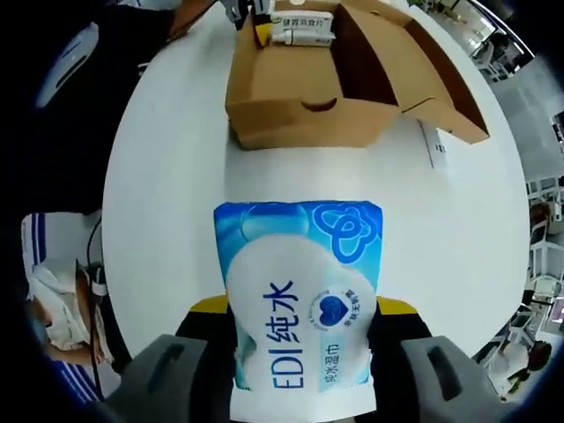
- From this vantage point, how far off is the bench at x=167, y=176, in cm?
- From the lens, the bench at x=167, y=176 is about 20.6 centimeters away.
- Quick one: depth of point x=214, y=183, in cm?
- Seen from the camera, point x=214, y=183 lies at a depth of 20.7 centimeters.
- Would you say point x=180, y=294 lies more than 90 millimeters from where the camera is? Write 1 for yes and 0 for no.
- 1
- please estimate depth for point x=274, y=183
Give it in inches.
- The depth of point x=274, y=183 is 8.3 inches.
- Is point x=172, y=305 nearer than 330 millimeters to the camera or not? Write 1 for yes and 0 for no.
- 1
